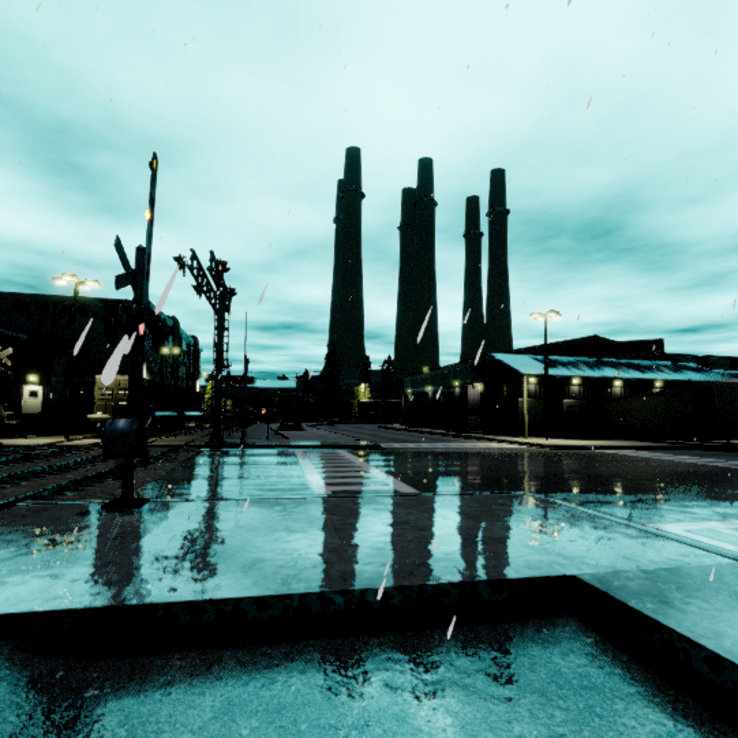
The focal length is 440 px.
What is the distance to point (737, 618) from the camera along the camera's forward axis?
3982 mm

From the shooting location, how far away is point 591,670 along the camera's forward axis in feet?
12.8

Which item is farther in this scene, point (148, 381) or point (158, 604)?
point (148, 381)

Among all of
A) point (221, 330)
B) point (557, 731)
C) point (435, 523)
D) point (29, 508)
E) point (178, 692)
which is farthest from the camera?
point (221, 330)

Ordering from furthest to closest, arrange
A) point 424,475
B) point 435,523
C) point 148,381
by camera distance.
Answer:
point 148,381 > point 424,475 > point 435,523

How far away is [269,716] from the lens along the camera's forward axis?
3.24 m

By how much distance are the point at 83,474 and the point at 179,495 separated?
4.97 m

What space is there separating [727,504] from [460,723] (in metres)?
11.4

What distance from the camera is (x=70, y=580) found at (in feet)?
15.3

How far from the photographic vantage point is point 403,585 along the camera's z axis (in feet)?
15.3

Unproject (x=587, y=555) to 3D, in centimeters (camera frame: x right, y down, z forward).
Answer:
(293, 253, 576)

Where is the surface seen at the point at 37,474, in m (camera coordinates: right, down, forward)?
(-9.75, 3.14, 12.79)

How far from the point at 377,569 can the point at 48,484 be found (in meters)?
10.6

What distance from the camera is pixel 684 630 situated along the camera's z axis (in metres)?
3.73

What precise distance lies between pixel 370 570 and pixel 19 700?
3.26 meters

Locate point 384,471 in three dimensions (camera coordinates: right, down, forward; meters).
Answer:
(0.56, 3.86, 16.10)

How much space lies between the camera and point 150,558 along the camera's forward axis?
213 inches

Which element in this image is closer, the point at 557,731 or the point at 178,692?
the point at 557,731

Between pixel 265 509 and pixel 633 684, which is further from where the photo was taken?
pixel 265 509

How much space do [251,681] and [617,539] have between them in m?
5.61

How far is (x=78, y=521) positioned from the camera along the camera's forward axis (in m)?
7.14

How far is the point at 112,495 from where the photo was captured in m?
10.4

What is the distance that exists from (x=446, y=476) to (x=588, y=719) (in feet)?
38.6
